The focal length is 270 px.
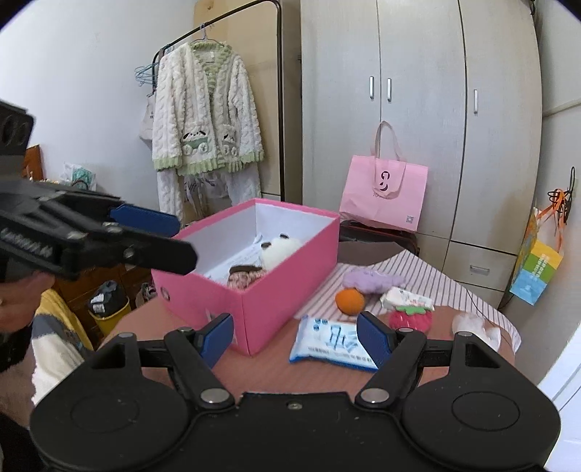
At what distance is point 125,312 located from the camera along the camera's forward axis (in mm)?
1065

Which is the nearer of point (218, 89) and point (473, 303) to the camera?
point (473, 303)

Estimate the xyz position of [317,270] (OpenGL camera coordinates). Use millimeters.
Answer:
(41, -23, -459)

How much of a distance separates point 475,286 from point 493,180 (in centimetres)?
49.2

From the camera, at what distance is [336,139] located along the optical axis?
3.547 feet

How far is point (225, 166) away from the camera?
4.016 ft

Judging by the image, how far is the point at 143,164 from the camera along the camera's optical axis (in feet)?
4.817

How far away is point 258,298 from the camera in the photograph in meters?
0.317

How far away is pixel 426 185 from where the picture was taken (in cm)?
98.9

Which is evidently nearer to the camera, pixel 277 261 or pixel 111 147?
pixel 277 261

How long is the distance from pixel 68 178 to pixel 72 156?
160 millimetres

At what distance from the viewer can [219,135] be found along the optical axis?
3.768 feet

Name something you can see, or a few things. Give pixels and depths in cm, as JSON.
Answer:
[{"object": "panda plush", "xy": [278, 251], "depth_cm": 47.4}, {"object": "wipes pack", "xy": [332, 340], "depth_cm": 34.6}, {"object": "table", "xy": [276, 367], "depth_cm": 32.7}, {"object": "orange ball", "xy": [349, 300], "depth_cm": 40.6}, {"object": "pink box", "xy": [254, 287], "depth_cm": 30.2}]

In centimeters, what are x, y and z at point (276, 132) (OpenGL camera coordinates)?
(-8.8, 64.8, -130.7)

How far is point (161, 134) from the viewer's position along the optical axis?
95.3 centimetres

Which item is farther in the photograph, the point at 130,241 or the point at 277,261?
the point at 277,261

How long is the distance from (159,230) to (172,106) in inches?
40.69

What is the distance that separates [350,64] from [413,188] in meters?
0.582
